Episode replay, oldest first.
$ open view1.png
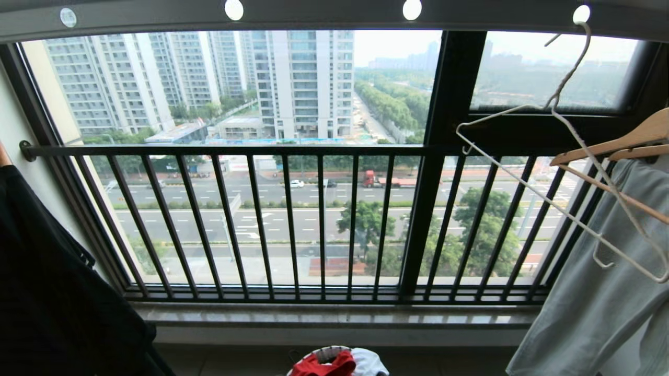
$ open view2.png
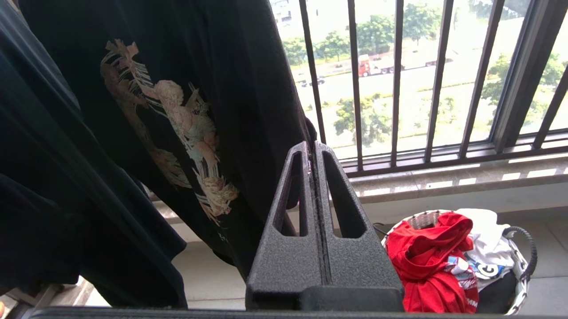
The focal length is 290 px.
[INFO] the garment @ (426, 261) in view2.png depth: 78.0 cm
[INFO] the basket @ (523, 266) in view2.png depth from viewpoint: 74.6 cm
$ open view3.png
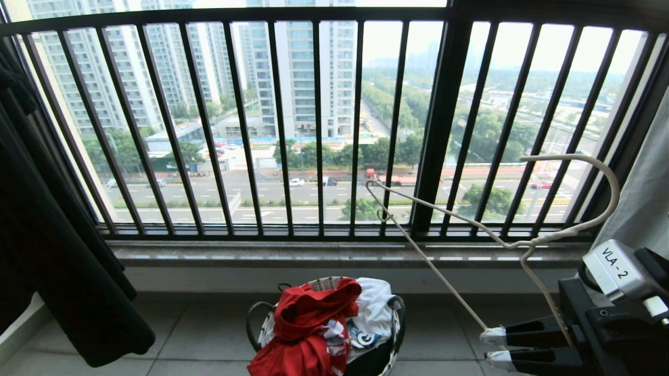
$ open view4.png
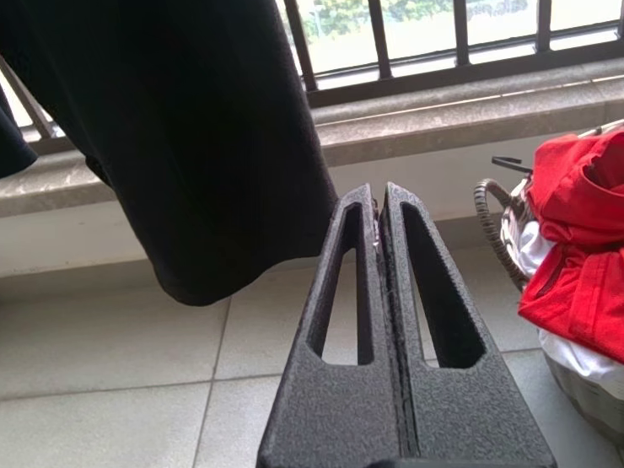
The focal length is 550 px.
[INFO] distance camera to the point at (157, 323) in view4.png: 109.6 cm
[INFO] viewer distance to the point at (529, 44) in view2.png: 84.4 cm
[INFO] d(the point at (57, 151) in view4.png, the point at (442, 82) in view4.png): 72.7 cm
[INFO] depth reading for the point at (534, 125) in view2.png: 103.6 cm
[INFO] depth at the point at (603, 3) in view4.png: 85.5 cm
